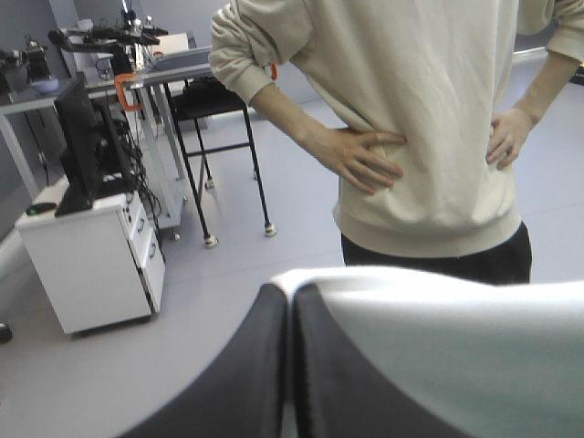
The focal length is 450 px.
Tell me the distance from the camera to the spot at pixel column 282, row 170. I need it in m.
=> About 3.99 meters.
the depth at the spot at pixel column 190, row 361? I need it in m.
=> 1.97 meters or so.
Which of these is closer to the viewer: the spot at pixel column 384, row 252 or the spot at pixel column 99, row 95?
=> The spot at pixel column 384, row 252, by the look of it.
Determine the distance from the spot at pixel column 384, row 252 to the spot at pixel column 190, row 361. I need it in m.
=> It's about 1.40 meters.
How far away from the viewer does the spot at pixel column 213, row 329 sit? I need it in m.
=> The camera is 2.15 meters from the spot at pixel column 213, row 329.
The spot at pixel column 213, row 329 to the spot at pixel column 282, row 170, how far? I need it in m.
=> Roughly 2.06 meters in a straight line.
Depth-wise, which is further back, the spot at pixel column 15, row 379 or the spot at pixel column 453, row 337?
=> Farther: the spot at pixel column 15, row 379
